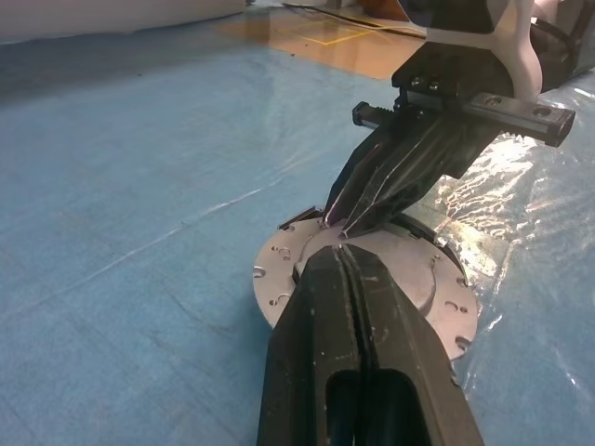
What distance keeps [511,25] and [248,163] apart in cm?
20.0

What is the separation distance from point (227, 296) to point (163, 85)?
34.4 centimetres

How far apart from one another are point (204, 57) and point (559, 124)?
50.9 cm

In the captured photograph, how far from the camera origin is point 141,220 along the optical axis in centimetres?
23.0

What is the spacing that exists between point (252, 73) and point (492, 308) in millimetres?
419

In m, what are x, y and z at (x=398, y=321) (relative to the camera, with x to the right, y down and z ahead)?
(0.018, 0.017, 0.067)

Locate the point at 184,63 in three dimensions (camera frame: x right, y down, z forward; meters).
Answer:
(-0.158, -0.232, 0.502)

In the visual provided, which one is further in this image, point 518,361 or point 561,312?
point 561,312

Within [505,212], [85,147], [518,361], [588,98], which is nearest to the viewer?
[518,361]

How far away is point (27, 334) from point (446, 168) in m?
0.206

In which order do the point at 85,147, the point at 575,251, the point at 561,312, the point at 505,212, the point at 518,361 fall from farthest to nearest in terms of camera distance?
the point at 85,147 > the point at 505,212 > the point at 575,251 > the point at 561,312 > the point at 518,361

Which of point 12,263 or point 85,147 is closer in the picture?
point 12,263

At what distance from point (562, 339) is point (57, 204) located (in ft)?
0.997

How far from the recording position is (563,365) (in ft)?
0.550

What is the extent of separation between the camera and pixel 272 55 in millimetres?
566

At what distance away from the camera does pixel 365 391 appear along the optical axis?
0.062 metres

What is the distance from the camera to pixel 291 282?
5.91 inches

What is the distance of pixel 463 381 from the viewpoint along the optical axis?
0.159 meters

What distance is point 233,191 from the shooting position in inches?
10.37

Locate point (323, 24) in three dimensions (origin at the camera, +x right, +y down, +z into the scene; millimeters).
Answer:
(56, -451, 791)

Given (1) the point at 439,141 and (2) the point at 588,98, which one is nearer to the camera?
(1) the point at 439,141

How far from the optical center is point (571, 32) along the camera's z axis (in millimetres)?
164

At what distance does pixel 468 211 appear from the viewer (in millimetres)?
263
